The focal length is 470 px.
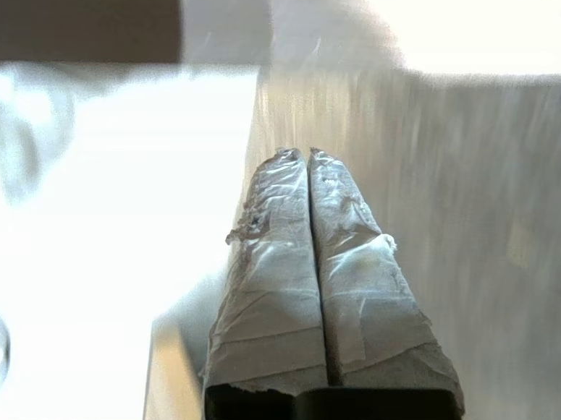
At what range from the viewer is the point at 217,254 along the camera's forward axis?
2.587 feet

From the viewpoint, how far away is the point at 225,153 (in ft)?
2.17

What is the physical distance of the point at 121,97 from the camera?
53.5 cm

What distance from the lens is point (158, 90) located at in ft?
1.80

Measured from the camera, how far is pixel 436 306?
0.38 meters
